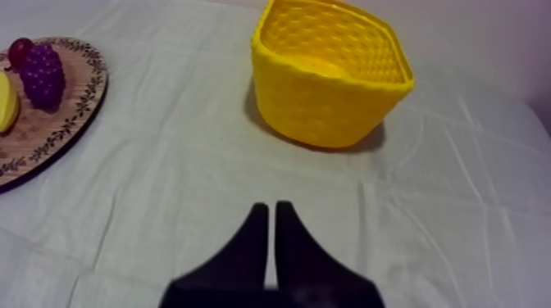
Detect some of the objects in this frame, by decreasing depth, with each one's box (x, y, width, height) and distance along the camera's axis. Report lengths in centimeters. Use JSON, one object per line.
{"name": "yellow basket", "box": [252, 0, 162, 147], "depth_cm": 47.6}
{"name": "purple grape bunch", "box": [19, 44, 47, 67], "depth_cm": 29.5}
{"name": "round wooden plate", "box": [0, 38, 108, 154], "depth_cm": 28.1}

